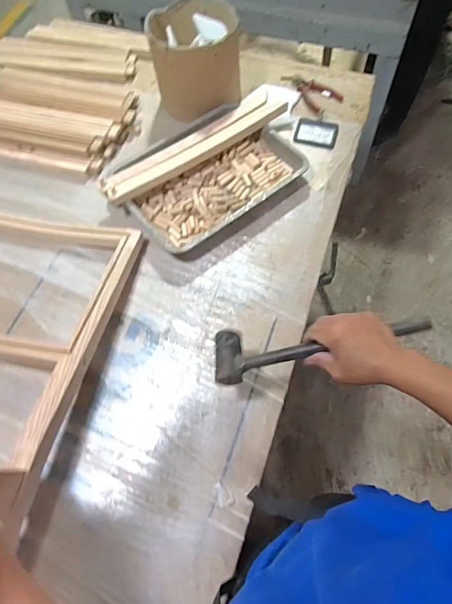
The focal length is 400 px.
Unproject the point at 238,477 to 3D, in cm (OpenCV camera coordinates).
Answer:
(2.1, 29.0, 66.9)

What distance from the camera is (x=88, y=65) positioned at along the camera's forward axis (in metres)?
1.111

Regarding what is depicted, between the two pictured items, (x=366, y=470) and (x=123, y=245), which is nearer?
(x=123, y=245)

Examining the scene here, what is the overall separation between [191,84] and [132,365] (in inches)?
26.17

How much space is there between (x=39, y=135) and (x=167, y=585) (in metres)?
0.971

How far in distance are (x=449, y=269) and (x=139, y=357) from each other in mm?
1441

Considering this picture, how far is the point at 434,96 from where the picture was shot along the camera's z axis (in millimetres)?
2015

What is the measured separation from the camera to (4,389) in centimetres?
75.2

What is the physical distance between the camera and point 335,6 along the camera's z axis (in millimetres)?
1238

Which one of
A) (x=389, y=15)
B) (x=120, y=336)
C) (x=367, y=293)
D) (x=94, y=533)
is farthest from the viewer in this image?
(x=367, y=293)

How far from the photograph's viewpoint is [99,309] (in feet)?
2.399

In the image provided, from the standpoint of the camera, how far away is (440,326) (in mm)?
1556

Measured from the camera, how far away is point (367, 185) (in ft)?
6.009

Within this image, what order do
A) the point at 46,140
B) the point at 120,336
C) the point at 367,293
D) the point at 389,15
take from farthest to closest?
the point at 367,293
the point at 389,15
the point at 46,140
the point at 120,336

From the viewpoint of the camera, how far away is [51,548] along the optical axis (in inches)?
25.28

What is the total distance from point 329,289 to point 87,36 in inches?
48.29

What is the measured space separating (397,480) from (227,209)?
1.083m

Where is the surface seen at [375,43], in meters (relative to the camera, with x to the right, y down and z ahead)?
(0.494, -0.854, 1.283)

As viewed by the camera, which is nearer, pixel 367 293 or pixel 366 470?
pixel 366 470

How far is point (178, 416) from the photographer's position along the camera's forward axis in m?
0.716

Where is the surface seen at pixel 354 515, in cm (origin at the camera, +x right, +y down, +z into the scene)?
(13.4, 22.2, 41.7)

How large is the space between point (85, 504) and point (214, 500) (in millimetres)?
209
